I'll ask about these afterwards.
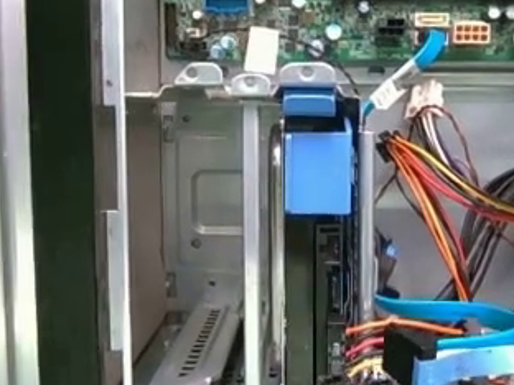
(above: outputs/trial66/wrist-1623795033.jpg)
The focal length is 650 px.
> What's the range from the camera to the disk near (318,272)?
21.9 centimetres
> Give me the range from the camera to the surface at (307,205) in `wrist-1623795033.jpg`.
21.1 centimetres
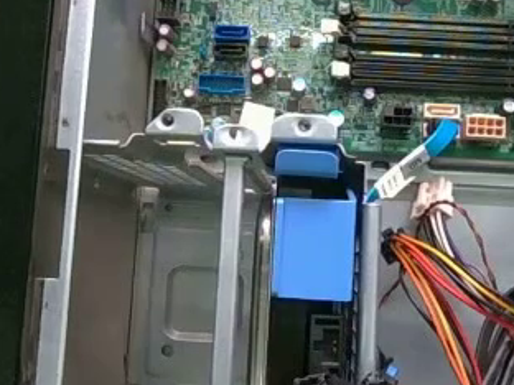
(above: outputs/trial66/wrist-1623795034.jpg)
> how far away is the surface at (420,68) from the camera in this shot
31.0 centimetres
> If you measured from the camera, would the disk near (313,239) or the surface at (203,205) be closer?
the disk near (313,239)
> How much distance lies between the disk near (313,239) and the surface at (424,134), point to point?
15.7 centimetres
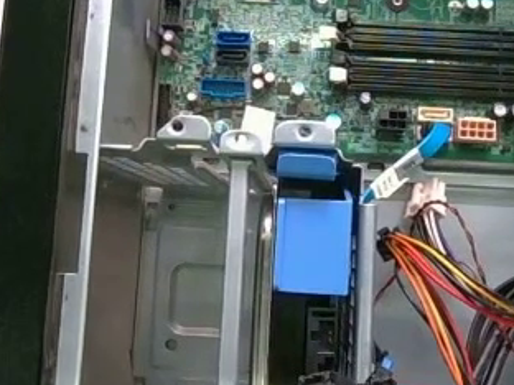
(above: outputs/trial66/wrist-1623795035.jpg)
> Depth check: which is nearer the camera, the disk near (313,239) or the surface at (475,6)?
the disk near (313,239)
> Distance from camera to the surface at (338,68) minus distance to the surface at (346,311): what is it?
11.8 centimetres
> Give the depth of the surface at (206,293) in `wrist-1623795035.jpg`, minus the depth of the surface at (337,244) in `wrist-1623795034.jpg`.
17.0 centimetres
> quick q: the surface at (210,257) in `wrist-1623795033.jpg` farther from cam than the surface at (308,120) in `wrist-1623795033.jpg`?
yes
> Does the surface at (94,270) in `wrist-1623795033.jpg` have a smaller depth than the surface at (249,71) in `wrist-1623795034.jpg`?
yes
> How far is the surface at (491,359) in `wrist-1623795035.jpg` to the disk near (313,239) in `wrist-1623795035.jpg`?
13.4 centimetres
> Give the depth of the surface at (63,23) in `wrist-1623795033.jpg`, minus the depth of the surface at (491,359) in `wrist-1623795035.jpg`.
-8.0 centimetres
